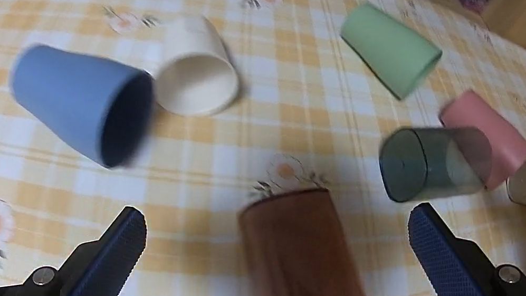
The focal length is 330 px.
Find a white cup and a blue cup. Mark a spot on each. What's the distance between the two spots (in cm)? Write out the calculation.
White cup: at (199, 75), depth ≈ 23.7 cm
Blue cup: at (83, 106), depth ≈ 16.7 cm
Difference in the image plane ≈ 6.1 cm
Depth difference = 23.7 − 16.7 = 7.0 cm
Distance = √(difference in the image plane² + depth difference²) = √(6.1² + 7.0²) = 9.3 cm
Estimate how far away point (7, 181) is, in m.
0.178
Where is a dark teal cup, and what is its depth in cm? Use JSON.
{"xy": [431, 164], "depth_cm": 22.5}
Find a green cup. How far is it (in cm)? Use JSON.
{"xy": [389, 48], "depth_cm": 31.5}
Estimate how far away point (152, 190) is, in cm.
21.6
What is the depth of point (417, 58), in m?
0.297
